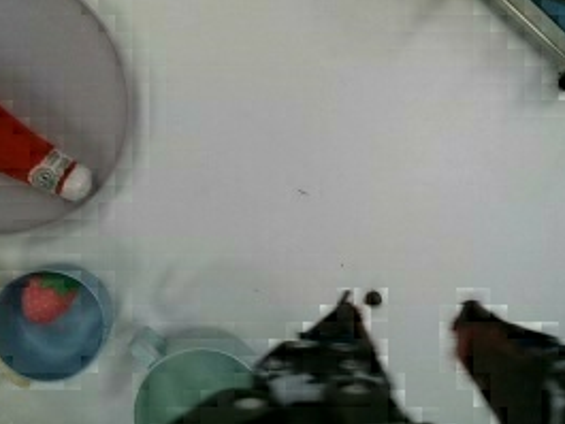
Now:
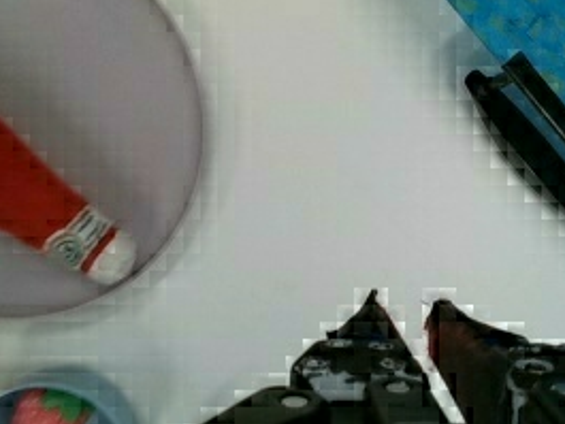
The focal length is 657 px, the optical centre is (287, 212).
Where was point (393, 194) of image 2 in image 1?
[445, 275]
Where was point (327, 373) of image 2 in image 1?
on the gripper
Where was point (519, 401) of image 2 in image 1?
on the gripper
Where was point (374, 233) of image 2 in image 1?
[436, 302]
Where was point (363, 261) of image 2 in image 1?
[431, 322]
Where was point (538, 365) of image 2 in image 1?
on the gripper
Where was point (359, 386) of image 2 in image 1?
on the gripper
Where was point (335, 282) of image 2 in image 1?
[415, 339]
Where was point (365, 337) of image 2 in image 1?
on the gripper
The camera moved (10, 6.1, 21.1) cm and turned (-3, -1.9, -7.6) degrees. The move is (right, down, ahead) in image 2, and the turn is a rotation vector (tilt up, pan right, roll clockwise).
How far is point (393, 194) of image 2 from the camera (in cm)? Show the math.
Same point in image 1: (445, 275)
Lens distortion: small
With the camera's turn undone = (445, 275) rotated by (3, 1.9, 7.6) degrees = (460, 263)
Parallax in y = 263 - 194 = 69 px
Pixels from centre = 263 - 212 = 51 px
Depth = (focal length · move down - pixels from centre · move ahead) / parallax = (657 · 6.1 - 51 · 21.1) / 69 = (4007.7 - 1076.1) / 69 = 2931.6 / 69 = 42.5 cm
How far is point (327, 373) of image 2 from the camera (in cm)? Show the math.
Same point in image 1: it moves with the camera, so can't triangulate
Depth ≈ 12.5 cm
